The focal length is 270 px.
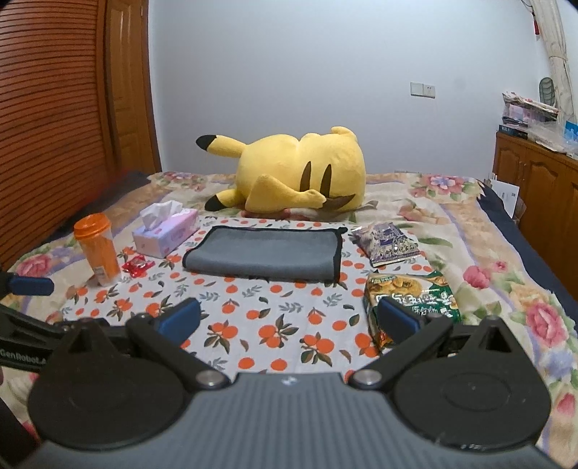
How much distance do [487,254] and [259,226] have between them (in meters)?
0.602

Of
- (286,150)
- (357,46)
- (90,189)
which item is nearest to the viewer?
(286,150)

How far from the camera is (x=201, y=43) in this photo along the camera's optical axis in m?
1.525

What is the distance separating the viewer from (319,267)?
0.471 metres

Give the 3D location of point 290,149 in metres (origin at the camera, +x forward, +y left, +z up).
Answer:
(0.759, -0.001, 0.258)

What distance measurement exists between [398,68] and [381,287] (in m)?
1.653

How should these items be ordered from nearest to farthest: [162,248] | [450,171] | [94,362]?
[94,362] → [162,248] → [450,171]

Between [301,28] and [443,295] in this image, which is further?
[301,28]

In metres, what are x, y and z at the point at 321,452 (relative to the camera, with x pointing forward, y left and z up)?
(0.035, -0.005, -0.037)

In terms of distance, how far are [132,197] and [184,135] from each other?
123.7 cm

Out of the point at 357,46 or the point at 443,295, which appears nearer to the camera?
the point at 443,295

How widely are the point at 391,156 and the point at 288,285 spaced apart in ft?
5.064

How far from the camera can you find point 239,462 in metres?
0.032

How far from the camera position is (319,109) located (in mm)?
1643

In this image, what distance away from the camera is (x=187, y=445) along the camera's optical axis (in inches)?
1.34

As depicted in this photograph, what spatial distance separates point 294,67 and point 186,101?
87.1 centimetres

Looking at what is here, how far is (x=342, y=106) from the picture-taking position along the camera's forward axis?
1602mm

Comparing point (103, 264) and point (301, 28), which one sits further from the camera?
point (301, 28)

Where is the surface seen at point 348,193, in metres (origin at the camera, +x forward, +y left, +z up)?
(0.730, -0.163, 0.121)

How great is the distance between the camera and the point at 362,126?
163.7 cm

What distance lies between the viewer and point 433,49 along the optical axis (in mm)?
1256

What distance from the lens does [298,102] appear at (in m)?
1.648

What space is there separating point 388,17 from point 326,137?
1.367m
